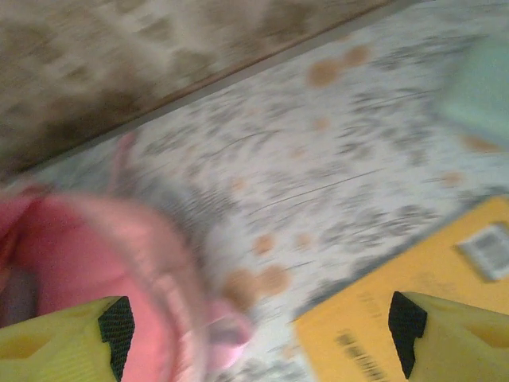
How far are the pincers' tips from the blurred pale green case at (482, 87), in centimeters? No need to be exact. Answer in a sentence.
Right now, the blurred pale green case at (482, 87) is 26 cm from the gripper tips.
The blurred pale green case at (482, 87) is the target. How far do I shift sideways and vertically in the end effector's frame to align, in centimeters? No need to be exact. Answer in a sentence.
Aligning the claw with the blurred pale green case at (482, 87) in gripper coordinates takes 18 cm right and 4 cm up.
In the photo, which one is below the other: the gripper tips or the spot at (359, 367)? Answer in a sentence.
In the photo, the spot at (359, 367) is below the gripper tips.
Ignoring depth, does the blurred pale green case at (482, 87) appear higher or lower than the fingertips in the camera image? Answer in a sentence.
In the camera image, the blurred pale green case at (482, 87) appears higher than the fingertips.
